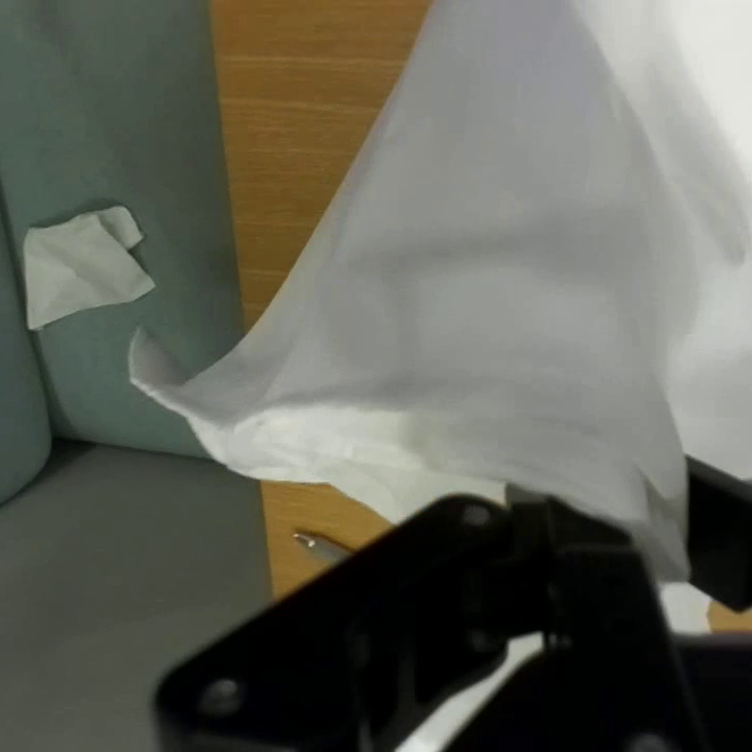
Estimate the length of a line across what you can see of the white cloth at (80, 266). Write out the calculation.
True size: about 10.6 cm
Edge pixels: (68, 221), (92, 307)
Size in the image = sqrt((92 - 68)^2 + (307 - 221)^2) = 89 px
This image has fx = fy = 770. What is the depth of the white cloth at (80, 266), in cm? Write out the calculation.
Depth = focal length * true size / size in the image = 770 * 10.6 / 89 = 91.7 cm
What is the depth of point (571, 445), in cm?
14.9
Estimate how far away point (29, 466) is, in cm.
104.0
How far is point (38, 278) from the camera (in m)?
0.950
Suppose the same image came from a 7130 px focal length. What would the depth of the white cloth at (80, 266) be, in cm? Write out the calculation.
Depth = focal length * true size / size in the image = 7130 * 10.6 / 89 = 849.2 cm
